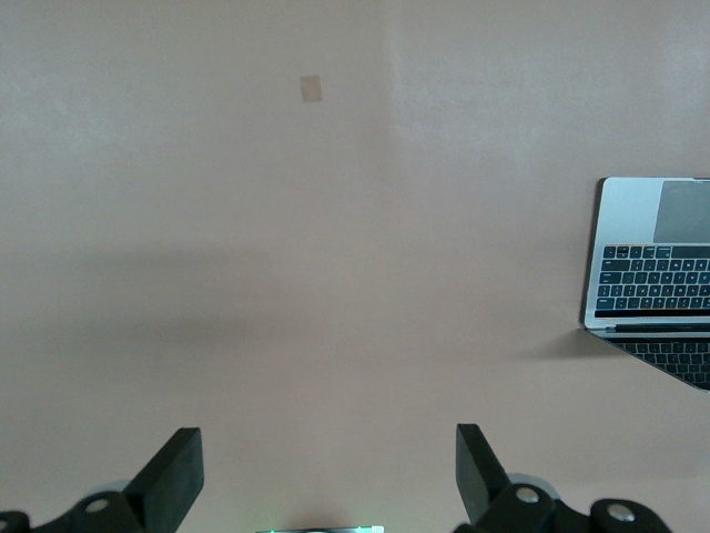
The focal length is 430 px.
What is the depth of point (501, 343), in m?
0.607
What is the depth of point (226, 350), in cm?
58.1
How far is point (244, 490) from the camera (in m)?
0.633
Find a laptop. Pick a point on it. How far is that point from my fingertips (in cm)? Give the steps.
Where the fingertips would meet: pixel (331, 434), depth ≈ 16.4 cm
Laptop: pixel (647, 299), depth ≈ 60.2 cm
Forward = object depth − fingertip depth = 60.2 − 16.4 = 43.8 cm
Right of the fingertips ≈ 41.9 cm
Down from the fingertips ≈ -2.3 cm
Distance = √(forward² + right² + down²) = √(43.8² + 41.9² + (-2.3)²) = 60.7 cm
